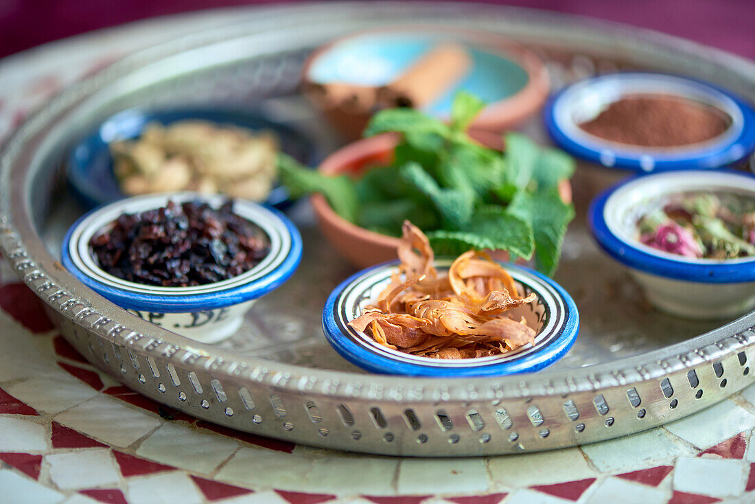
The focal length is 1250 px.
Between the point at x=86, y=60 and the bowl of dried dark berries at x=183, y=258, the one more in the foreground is the bowl of dried dark berries at x=183, y=258.
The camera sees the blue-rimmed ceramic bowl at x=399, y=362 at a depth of 0.443 metres.
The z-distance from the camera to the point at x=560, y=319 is 0.460 metres.
